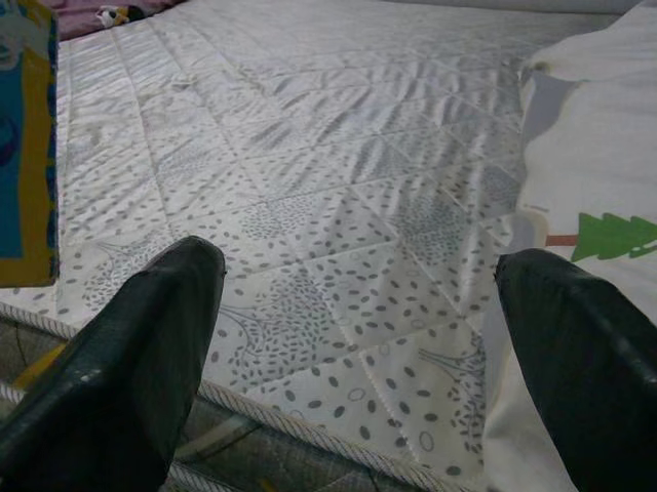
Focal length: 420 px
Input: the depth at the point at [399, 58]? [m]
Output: It's roughly 0.818m from the lens.
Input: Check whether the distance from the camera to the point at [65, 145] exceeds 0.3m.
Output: Yes
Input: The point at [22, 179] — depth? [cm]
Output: Looks like 24.7cm.
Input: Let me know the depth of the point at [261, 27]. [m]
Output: Looks like 1.017m.
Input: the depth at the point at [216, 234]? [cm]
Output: I'd estimate 38.4cm.
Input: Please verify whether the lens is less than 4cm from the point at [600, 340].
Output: No
